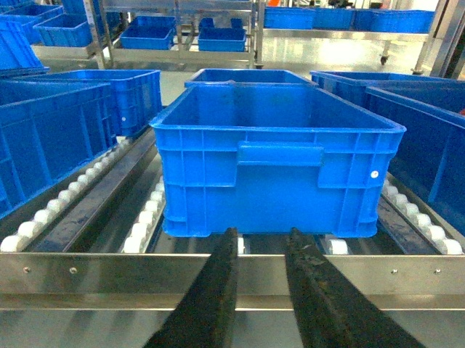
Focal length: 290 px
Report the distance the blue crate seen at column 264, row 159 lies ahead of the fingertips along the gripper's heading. Looks like 24.1cm.
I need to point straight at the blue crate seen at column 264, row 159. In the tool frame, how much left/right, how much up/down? You'd move 1.8cm to the right and 8.5cm down.
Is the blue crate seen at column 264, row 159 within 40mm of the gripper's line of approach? no
